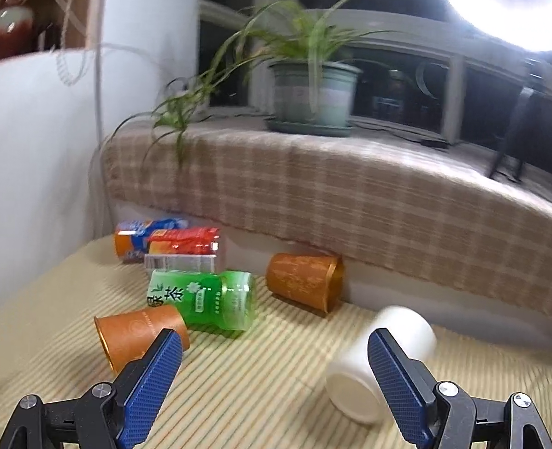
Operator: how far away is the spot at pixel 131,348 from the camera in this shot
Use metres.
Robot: around 0.207m
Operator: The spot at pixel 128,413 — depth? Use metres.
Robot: around 0.060m
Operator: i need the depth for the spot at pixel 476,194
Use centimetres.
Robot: around 25.5cm
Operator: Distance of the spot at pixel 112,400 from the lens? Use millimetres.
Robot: around 62mm
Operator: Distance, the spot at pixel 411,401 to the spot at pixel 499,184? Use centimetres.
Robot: around 33.4cm
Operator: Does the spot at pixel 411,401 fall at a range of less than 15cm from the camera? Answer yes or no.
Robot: yes
